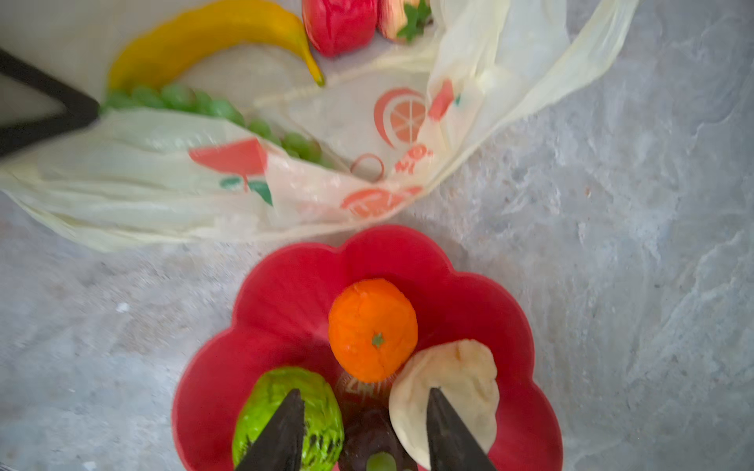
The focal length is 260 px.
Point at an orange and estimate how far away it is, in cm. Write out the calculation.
Location: (373, 330)
Edge pixels: (338, 362), (405, 296)
Apparent size = sqrt((405 - 338)^2 + (362 - 296)^2) = 94 px
True size ≈ 6.2 cm
Depth = focal length * true size / apparent size = 260 * 6.2 / 94 = 17.1 cm
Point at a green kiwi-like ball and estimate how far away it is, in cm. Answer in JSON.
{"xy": [261, 411], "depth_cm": 15.3}
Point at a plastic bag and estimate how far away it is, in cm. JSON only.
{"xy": [142, 183], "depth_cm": 17.5}
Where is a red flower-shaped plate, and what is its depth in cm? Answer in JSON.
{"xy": [286, 285], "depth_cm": 19.5}
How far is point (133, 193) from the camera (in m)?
0.17
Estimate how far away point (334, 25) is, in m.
0.24
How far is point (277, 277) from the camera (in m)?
0.19
